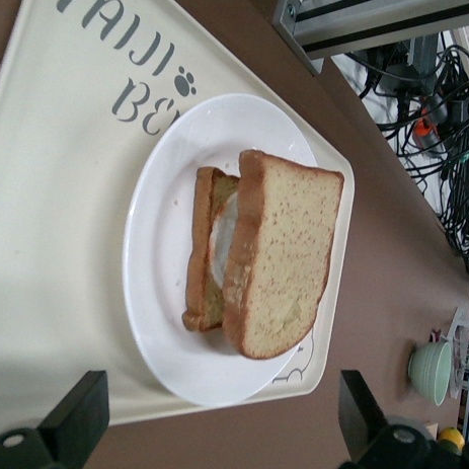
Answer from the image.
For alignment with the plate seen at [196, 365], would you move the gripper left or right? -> left
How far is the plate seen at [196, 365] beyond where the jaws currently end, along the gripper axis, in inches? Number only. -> 5.1
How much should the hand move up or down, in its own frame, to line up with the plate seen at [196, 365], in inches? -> 2.0 down
